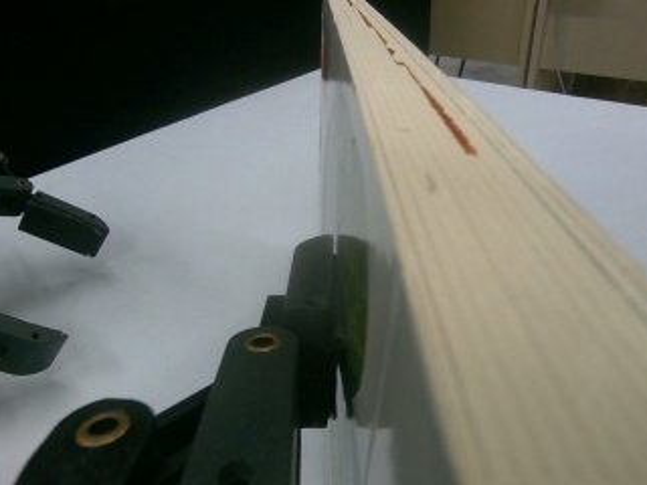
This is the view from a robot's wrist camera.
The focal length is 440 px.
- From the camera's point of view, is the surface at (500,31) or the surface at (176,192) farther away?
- the surface at (500,31)
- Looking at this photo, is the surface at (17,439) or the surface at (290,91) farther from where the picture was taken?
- the surface at (290,91)
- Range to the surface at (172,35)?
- 1080 millimeters
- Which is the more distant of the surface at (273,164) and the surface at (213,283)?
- the surface at (273,164)
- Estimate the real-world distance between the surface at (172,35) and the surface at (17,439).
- 1109 millimeters
